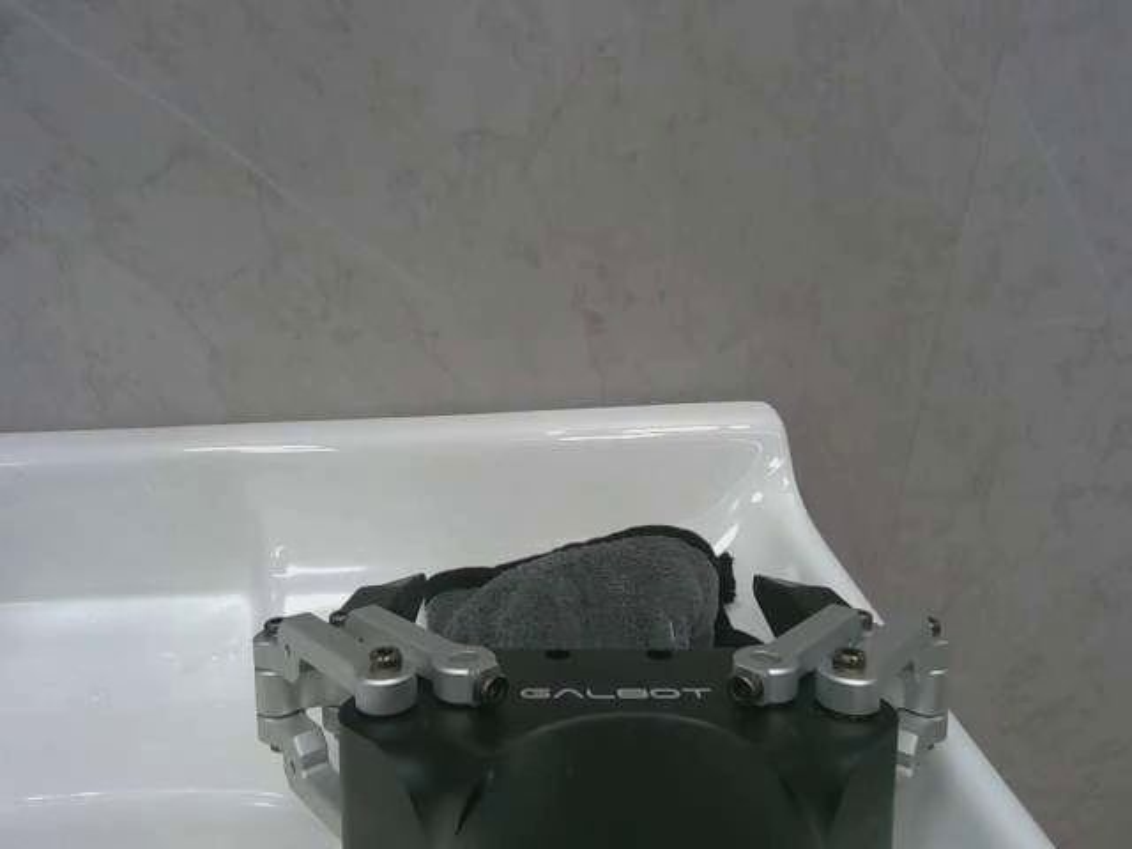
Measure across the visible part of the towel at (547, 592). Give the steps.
Physical size ≈ 9.7 cm
Edge pixels: (446, 592), (720, 592)
Apparent size = 720 − 446 = 274 px
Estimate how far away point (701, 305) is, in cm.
29.4
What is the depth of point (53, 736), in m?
0.237
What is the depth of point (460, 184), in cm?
26.3
